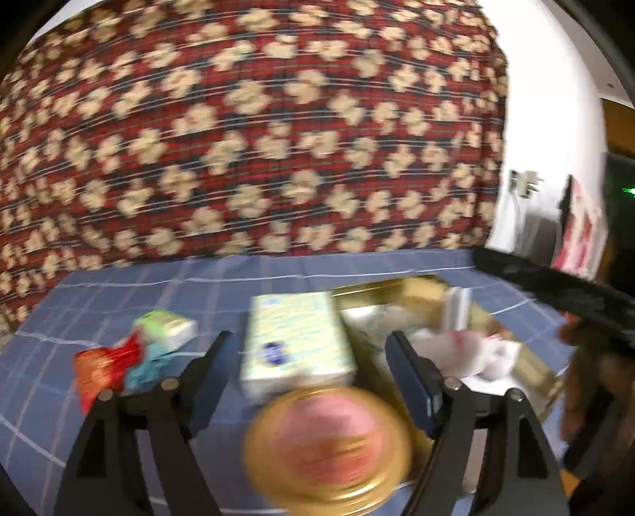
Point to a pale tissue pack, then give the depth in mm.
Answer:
[295, 349], 215 mm

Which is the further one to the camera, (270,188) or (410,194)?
(410,194)

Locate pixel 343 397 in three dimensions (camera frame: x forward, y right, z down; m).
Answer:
(0.170, 0.025, 0.098)

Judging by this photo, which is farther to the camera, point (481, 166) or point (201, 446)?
point (481, 166)

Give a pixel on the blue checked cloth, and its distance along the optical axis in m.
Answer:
(118,293), 0.353 m

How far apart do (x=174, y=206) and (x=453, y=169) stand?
678 millimetres

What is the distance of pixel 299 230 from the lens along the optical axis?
523 millimetres

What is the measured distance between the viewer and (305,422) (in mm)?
149

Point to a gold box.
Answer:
(528,357)

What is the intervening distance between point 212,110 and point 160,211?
21.9 centimetres

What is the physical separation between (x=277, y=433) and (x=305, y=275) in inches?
13.30

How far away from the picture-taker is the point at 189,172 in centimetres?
38.6

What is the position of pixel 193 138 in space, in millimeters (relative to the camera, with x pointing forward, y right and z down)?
(357, -213, -242)

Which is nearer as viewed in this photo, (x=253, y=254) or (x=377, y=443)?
(x=377, y=443)

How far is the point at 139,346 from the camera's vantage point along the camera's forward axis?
0.669ft

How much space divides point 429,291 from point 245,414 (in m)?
0.269

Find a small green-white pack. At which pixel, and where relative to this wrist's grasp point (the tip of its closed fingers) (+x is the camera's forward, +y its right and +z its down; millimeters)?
[171, 329], offset (121, -167, 35)

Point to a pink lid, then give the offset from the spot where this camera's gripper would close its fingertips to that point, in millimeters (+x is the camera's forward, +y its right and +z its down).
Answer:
[329,444], offset (2, 13, 81)

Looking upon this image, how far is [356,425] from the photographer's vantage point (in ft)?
0.480

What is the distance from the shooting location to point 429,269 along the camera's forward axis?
51.5 centimetres

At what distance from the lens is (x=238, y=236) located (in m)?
0.489

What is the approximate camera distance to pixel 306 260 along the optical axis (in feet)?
1.697
